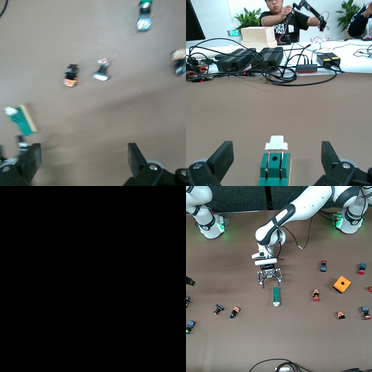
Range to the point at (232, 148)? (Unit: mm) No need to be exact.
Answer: 149
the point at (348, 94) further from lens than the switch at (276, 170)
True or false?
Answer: true
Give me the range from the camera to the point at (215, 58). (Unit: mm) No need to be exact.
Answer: 981
